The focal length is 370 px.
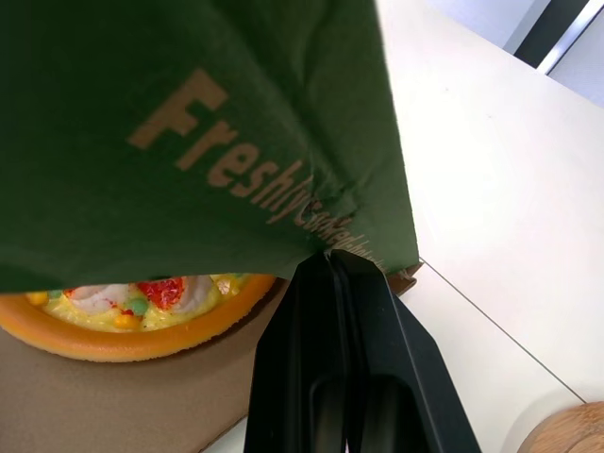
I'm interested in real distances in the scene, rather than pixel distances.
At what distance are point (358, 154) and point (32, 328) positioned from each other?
176 millimetres

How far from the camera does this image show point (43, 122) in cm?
4.5

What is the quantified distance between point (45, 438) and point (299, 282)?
0.553ft

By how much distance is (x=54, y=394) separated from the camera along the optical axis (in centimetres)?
17.6

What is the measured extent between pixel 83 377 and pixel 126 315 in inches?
1.61

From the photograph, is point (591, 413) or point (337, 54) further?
point (591, 413)

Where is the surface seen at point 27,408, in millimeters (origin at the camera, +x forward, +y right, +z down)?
(171, -128, 84)

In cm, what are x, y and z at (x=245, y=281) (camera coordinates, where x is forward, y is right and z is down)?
(19.8, -3.1, 2.9)

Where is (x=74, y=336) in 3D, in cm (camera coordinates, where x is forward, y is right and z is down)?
(16.8, -10.5, 5.0)

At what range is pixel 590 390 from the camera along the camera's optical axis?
0.239 metres

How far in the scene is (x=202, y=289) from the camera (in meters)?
0.188

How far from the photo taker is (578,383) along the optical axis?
24.1cm

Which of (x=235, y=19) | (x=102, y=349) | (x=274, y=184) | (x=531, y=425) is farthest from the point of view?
(x=531, y=425)

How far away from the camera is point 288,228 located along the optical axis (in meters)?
0.079

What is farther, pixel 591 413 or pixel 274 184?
pixel 591 413

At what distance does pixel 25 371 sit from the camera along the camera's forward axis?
0.180 metres

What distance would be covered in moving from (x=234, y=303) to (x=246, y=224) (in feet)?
0.418

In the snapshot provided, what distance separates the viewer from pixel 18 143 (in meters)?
0.046

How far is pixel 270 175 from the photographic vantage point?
0.206 feet

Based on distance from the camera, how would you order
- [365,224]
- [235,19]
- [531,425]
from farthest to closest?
[531,425]
[365,224]
[235,19]

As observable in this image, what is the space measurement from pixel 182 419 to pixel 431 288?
0.176m

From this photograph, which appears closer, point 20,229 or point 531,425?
point 20,229

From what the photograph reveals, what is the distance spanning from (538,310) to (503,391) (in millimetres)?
74
